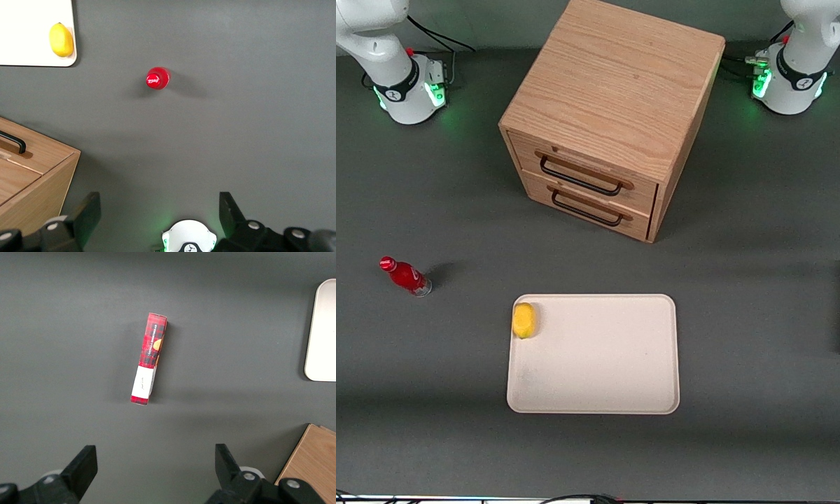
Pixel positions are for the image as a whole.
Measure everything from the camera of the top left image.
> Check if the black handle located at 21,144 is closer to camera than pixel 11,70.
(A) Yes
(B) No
(A) Yes
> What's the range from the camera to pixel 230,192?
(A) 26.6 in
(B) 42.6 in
(A) 26.6 in
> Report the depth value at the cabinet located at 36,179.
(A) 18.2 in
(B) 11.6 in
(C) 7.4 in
(A) 18.2 in
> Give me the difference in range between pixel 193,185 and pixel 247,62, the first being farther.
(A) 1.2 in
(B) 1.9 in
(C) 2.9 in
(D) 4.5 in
(D) 4.5 in
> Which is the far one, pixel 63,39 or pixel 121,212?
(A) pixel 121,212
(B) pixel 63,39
(A) pixel 121,212
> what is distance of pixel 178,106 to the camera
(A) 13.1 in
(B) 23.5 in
(B) 23.5 in
